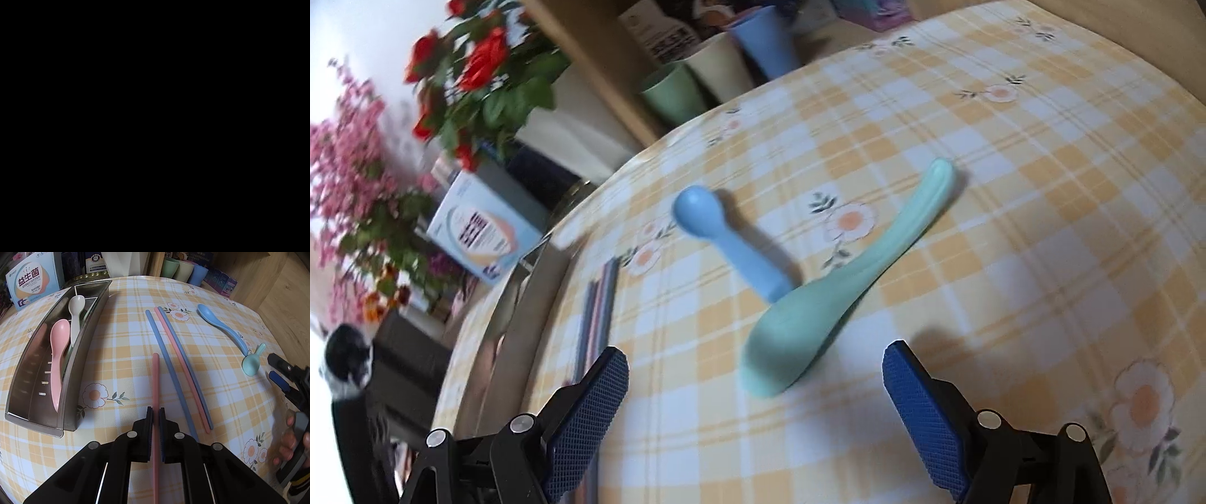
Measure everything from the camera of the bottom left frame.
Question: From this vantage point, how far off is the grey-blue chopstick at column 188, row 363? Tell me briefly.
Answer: Depth: 166 millimeters.

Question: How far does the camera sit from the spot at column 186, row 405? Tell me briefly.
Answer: 139 millimeters, roughly.

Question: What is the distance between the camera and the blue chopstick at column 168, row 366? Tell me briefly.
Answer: It's about 160 millimeters away.

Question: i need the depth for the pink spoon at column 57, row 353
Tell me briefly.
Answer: Depth: 123 millimeters.

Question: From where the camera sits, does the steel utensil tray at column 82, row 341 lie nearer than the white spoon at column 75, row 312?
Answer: yep

